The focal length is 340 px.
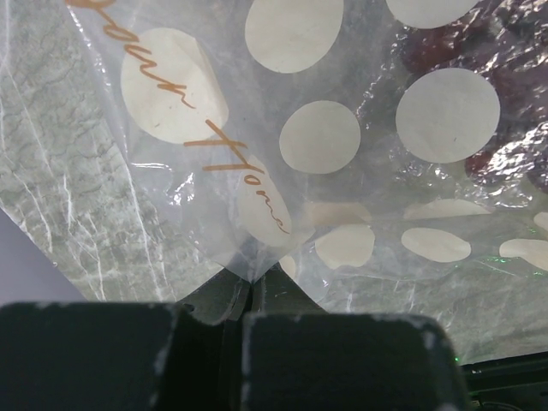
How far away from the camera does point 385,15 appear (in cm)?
14.8

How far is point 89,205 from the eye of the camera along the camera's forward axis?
0.216m

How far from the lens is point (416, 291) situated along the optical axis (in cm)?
22.8

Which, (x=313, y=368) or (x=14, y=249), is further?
(x=14, y=249)

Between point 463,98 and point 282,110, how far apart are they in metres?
0.089

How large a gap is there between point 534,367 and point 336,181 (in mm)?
224

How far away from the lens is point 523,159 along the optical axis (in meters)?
0.174

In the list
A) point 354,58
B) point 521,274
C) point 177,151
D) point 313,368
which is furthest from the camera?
point 521,274

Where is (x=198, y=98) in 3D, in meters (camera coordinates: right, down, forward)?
(-0.039, -0.057, 0.176)

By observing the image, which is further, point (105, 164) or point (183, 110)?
point (105, 164)

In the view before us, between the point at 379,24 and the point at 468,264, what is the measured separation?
155 millimetres

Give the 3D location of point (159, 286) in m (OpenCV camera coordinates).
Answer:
(-0.084, 0.058, 0.248)

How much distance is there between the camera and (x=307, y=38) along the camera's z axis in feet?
0.512

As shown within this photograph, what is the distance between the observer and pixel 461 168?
17.9cm

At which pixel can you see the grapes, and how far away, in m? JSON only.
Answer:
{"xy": [505, 154], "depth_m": 0.173}

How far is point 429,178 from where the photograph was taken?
0.185 meters

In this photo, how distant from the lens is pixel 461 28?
147 millimetres

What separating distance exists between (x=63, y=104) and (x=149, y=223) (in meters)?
0.084
